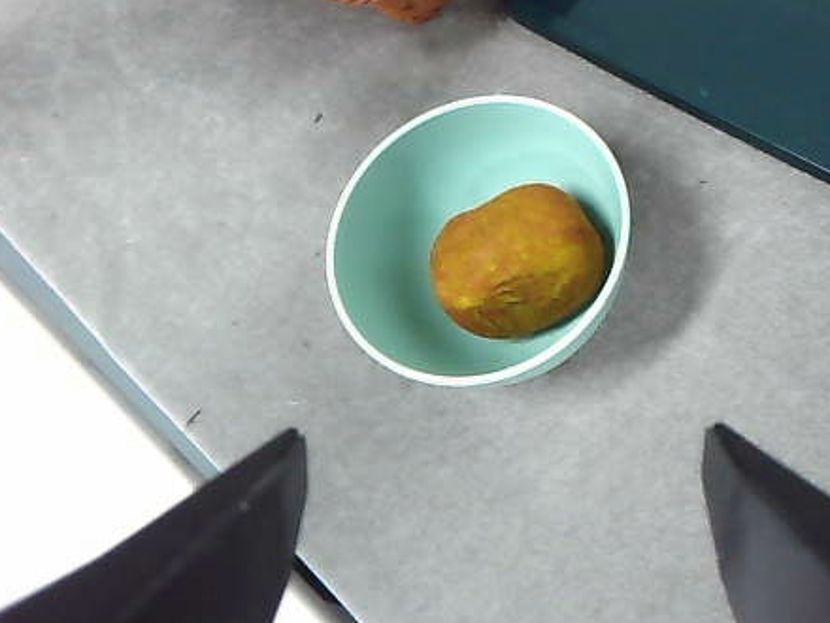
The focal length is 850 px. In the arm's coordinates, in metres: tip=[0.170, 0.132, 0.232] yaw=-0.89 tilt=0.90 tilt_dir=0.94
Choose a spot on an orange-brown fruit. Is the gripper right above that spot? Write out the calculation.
Orange-brown fruit: pixel (521, 263)
Going straight down, the gripper lands at: (682, 601)
Offset right in the picture: about -0.044 m
Offset up in the picture: about 0.116 m
Picture right, in the arm's axes = (cos(yaw), sin(yaw)) = (cos(-0.89), sin(-0.89)) = (0.629, -0.777)
Picture up, in the arm's axes = (-sin(yaw), cos(yaw)) = (0.777, 0.629)
Move = offset right * picture right + offset up * picture up = -0.044 * (0.629, -0.777) + 0.116 * (0.777, 0.629) = (0.062, 0.107) m
New position = tip + move = (0.170, 0.132) + (0.062, 0.107) = (0.232, 0.239) m
Length of the move = sqrt(0.062^2 + 0.107^2) = 0.124 m
Lined up (within 0.02 m)? 0.124 >= 0.02, so no
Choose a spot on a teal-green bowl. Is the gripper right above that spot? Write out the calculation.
Teal-green bowl: pixel (397, 204)
Going straight down, the gripper lands at: (682, 601)
Offset right in the picture: about -0.103 m
Offset up in the picture: about 0.157 m
Picture right, in the arm's axes = (cos(yaw), sin(yaw)) = (cos(-0.89), sin(-0.89)) = (0.629, -0.777)
Picture up, in the arm's axes = (-sin(yaw), cos(yaw)) = (0.777, 0.629)
Move = offset right * picture right + offset up * picture up = -0.103 * (0.629, -0.777) + 0.157 * (0.777, 0.629) = (0.057, 0.179) m
New position = tip + move = (0.170, 0.132) + (0.057, 0.179) = (0.227, 0.311) m
Length of the move = sqrt(0.057^2 + 0.179^2) = 0.188 m
Lined up (within 0.02 m)? 0.188 >= 0.02, so no
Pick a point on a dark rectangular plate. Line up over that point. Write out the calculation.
Dark rectangular plate: pixel (810, 10)
Going straight down, the gripper lands at: (682, 601)
Offset right in the picture: about 0.079 m
Offset up in the picture: about 0.241 m
Picture right, in the arm's axes = (cos(yaw), sin(yaw)) = (cos(-0.89), sin(-0.89)) = (0.629, -0.777)
Picture up, in the arm's axes = (-sin(yaw), cos(yaw)) = (0.777, 0.629)
Move = offset right * picture right + offset up * picture up = 0.079 * (0.629, -0.777) + 0.241 * (0.777, 0.629) = (0.237, 0.090) m
New position = tip + move = (0.170, 0.132) + (0.237, 0.090) = (0.407, 0.222) m
Length of the move = sqrt(0.237^2 + 0.090^2) = 0.254 m
Already lined up (within 0.02 m)? 0.254 >= 0.02, so no
